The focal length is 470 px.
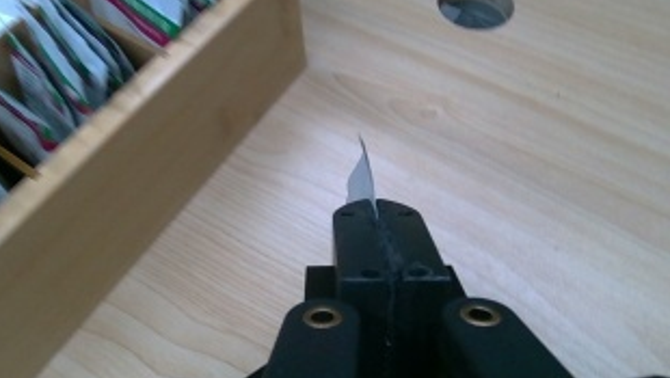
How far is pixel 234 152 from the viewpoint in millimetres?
262

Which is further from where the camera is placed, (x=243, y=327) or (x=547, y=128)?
(x=547, y=128)

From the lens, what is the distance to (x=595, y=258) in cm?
22.8

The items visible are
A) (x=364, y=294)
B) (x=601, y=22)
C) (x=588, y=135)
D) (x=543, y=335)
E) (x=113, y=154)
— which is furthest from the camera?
(x=601, y=22)

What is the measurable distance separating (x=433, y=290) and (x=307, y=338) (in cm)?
2.5

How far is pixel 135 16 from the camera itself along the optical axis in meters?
0.208

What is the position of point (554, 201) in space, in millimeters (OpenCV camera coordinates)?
(114, 7, 243)

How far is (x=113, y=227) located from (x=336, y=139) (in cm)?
12.3

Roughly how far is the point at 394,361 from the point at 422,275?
0.016 metres

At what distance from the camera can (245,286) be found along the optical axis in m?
0.225

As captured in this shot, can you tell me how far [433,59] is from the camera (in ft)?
0.958

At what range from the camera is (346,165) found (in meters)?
0.257

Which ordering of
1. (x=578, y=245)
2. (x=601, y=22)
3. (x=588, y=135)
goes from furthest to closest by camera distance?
(x=601, y=22) > (x=588, y=135) > (x=578, y=245)

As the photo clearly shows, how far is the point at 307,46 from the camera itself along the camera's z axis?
300mm

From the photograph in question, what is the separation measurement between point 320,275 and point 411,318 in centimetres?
2.2

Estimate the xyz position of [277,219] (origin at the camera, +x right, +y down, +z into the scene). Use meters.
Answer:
(-0.029, 0.016, 0.242)

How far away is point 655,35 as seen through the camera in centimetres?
29.7

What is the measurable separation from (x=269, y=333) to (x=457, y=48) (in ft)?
0.671

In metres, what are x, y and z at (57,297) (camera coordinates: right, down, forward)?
(-0.117, 0.046, 0.195)

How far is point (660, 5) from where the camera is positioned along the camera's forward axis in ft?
1.016

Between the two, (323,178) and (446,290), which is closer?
(446,290)

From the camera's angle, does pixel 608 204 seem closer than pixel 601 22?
Yes

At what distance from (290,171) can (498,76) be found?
0.453ft
